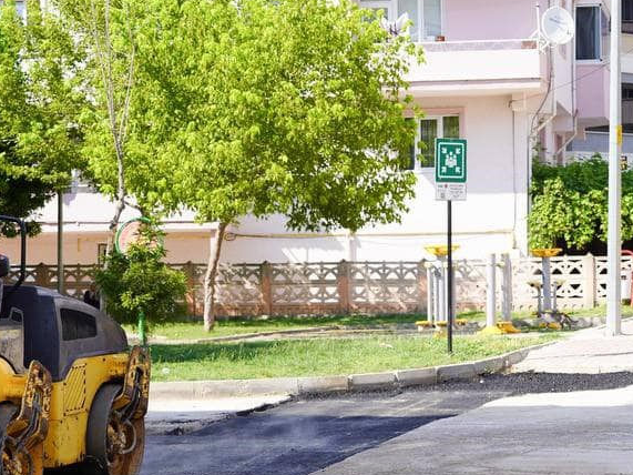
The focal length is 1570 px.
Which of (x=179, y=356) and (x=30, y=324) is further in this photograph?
(x=179, y=356)

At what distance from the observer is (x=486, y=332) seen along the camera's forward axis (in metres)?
25.1

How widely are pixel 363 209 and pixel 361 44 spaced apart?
300 centimetres

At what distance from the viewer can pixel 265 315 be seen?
34.4 metres

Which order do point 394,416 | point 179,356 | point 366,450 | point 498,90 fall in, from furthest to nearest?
1. point 498,90
2. point 179,356
3. point 394,416
4. point 366,450

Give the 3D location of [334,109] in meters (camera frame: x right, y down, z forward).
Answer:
(0.32, -2.23, 27.59)

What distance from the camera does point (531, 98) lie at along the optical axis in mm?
35436

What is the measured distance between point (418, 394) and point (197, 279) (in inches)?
690

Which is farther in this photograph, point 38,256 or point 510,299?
point 38,256

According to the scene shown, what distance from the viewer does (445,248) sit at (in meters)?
27.6

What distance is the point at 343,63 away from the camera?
28516mm

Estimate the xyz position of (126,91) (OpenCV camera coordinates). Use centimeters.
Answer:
(-351, -270, 2961)

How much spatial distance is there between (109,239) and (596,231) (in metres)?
11.4

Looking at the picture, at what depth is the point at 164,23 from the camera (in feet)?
97.7

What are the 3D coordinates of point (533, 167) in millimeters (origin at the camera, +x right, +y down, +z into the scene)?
(5042, -1638, 36330)

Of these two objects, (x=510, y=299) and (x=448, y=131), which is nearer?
(x=510, y=299)

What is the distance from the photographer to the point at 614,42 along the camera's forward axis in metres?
24.3

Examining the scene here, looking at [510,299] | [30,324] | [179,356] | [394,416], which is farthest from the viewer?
[510,299]

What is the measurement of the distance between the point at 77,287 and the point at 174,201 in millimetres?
7596

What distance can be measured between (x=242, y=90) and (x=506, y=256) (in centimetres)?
539

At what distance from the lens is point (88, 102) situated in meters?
32.7

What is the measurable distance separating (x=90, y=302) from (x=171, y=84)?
61.9ft

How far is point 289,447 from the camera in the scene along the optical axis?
41.1ft
